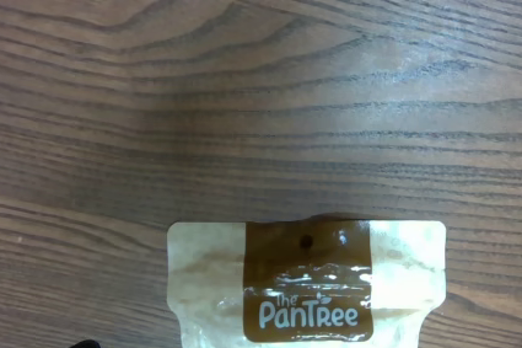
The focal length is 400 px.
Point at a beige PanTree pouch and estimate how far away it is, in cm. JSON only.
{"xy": [303, 296], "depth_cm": 21.5}
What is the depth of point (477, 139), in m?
0.21
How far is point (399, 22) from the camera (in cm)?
19.5
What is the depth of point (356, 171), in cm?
21.7
